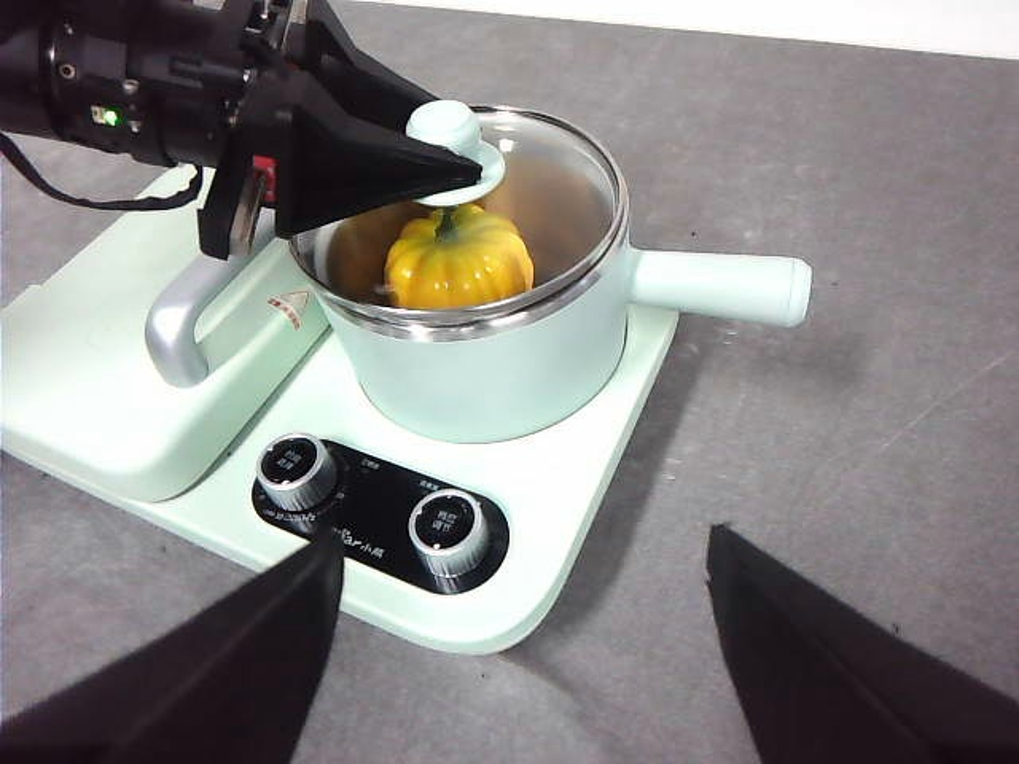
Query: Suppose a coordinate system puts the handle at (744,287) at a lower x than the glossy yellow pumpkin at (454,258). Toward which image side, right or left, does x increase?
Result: left
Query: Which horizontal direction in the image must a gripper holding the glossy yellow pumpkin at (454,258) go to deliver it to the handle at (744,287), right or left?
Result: right
